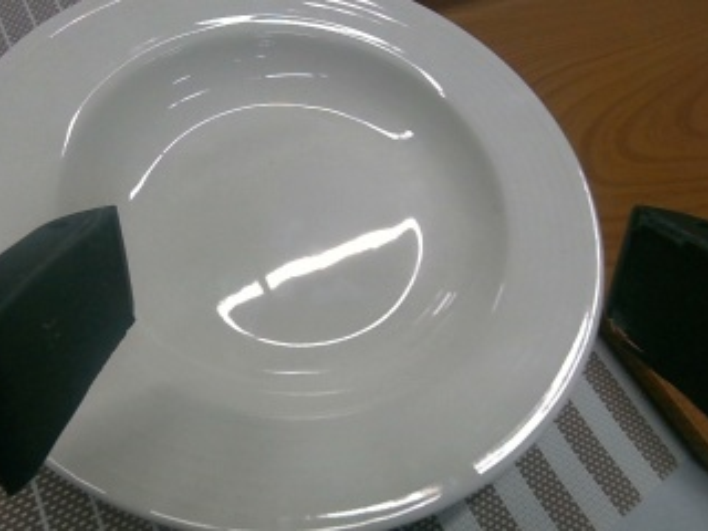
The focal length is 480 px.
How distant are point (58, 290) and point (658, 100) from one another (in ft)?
0.978

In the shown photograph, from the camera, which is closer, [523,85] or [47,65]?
[47,65]

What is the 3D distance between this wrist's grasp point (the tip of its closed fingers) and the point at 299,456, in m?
0.062

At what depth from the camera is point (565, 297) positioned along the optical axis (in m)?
0.165

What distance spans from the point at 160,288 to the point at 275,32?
0.116 metres

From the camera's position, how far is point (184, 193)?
0.179 m

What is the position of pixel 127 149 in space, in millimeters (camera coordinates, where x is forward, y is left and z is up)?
(176, 85, 43)

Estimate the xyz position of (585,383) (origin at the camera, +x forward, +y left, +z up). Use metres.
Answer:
(0.186, -0.089, -0.046)

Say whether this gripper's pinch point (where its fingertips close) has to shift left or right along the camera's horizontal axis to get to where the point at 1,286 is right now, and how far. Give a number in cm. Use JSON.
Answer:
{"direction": "left", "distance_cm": 4.6}

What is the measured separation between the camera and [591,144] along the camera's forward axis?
0.238 meters

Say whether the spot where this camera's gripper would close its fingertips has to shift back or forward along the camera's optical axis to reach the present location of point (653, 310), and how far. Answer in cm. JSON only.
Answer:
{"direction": "back", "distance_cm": 2.9}

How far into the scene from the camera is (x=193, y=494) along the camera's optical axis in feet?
0.384

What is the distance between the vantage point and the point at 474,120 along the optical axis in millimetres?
195

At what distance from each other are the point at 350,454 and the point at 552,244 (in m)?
0.102

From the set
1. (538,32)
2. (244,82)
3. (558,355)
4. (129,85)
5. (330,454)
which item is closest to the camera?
(330,454)

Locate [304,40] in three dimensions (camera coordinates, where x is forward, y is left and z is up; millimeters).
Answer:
(201, 21, 94)

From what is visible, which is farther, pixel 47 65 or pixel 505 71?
pixel 505 71

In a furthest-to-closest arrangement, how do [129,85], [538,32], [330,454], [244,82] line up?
[538,32]
[244,82]
[129,85]
[330,454]

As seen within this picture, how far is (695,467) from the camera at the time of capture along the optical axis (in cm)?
18.0

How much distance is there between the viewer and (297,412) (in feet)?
0.463

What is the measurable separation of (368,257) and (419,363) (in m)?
0.046

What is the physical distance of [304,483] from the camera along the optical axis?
0.409 feet

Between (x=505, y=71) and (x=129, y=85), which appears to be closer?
(x=129, y=85)

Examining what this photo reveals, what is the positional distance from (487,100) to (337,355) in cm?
12.0

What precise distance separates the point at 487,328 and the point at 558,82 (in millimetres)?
162

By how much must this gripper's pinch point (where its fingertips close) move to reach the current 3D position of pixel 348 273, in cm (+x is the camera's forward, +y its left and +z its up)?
(7.1, 0.3, -0.7)

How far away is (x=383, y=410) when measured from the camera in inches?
5.65
